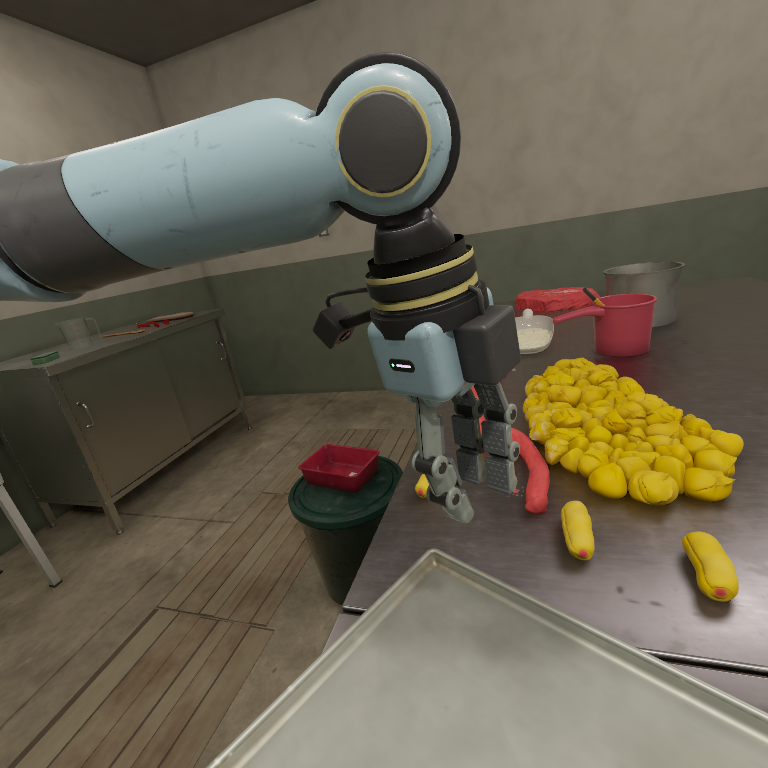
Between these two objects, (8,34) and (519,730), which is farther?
(8,34)

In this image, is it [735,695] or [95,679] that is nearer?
[735,695]

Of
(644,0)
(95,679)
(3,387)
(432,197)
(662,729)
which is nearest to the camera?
(432,197)

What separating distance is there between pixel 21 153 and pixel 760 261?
416.9 cm

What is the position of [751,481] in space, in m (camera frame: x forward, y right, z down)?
(0.512, 0.450, 0.119)

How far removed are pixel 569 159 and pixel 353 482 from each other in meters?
2.343

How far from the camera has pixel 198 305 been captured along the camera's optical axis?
3429mm

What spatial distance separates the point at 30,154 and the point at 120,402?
4.919ft

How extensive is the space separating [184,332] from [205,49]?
2005 mm

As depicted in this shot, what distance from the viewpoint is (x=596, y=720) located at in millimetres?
301

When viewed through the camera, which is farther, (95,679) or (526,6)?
(526,6)

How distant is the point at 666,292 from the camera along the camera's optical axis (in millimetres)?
1103

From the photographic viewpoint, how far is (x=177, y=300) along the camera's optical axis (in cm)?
322.6

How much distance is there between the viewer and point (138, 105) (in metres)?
2.974

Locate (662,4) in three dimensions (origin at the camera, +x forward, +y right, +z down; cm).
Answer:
(213.9, 142.6, -194.3)

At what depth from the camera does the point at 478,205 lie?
2730mm

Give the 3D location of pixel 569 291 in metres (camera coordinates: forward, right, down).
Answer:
(1.589, 0.706, -0.352)

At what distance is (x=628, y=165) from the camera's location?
7.947ft

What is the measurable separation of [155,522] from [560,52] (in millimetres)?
3355

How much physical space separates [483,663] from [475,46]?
10.025ft

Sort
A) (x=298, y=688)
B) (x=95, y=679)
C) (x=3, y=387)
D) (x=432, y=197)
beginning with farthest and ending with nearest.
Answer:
(x=3, y=387) > (x=95, y=679) > (x=298, y=688) > (x=432, y=197)

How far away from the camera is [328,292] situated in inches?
128.51

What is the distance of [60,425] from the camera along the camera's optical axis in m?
1.912
